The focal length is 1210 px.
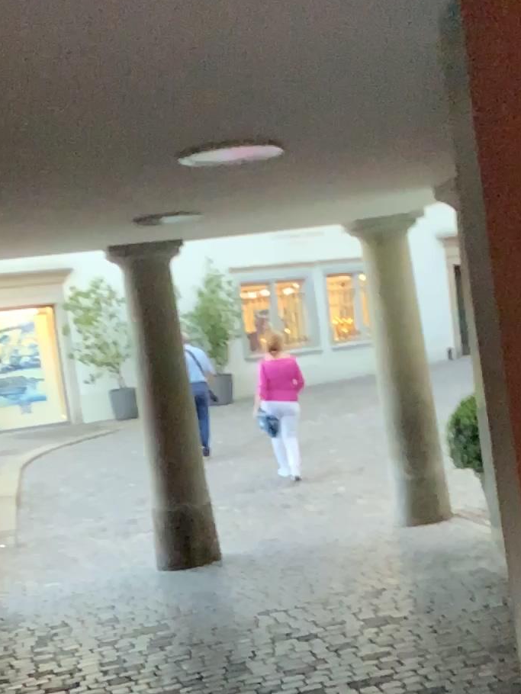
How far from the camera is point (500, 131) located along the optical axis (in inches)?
90.4

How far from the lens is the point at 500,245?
7.94 feet

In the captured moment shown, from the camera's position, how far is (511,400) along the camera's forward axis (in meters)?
2.51

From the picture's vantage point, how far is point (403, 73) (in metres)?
3.29

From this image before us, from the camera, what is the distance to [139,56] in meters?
2.85

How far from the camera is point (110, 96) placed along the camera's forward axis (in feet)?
10.7

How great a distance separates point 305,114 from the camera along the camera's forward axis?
386 centimetres
